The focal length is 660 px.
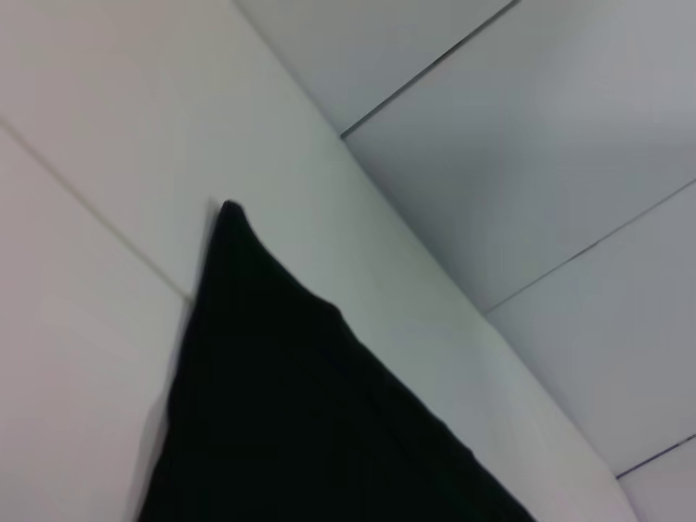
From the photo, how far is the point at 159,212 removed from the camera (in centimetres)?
33.9

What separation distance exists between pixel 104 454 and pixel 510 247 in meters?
0.806

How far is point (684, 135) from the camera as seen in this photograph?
88.5 centimetres

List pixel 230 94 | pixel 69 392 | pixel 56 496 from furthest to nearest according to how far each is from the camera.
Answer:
1. pixel 230 94
2. pixel 69 392
3. pixel 56 496

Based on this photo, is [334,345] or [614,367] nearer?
[334,345]

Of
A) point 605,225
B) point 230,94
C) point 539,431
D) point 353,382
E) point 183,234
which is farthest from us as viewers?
point 605,225

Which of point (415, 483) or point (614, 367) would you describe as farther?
point (614, 367)

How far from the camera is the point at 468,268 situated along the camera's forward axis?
0.963 meters

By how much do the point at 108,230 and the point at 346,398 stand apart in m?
0.165

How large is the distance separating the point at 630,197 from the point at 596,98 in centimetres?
15.3

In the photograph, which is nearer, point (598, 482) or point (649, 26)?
point (649, 26)

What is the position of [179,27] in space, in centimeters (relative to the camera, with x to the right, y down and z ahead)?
(-13.3, -19.7, 55.4)

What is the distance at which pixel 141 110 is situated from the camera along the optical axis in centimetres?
39.3

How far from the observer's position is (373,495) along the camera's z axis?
34.0 centimetres

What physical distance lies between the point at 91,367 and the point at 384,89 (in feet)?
2.228

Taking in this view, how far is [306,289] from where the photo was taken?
42.1 centimetres

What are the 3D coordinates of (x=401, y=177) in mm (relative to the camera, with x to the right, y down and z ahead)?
(83, -119, 897)

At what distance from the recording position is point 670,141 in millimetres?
889

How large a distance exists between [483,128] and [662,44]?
0.238m

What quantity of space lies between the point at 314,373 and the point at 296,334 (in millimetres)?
25

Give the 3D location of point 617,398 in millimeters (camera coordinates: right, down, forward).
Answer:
(432, 209, 1043)

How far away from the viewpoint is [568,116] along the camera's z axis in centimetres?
86.9

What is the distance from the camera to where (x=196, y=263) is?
34.1cm
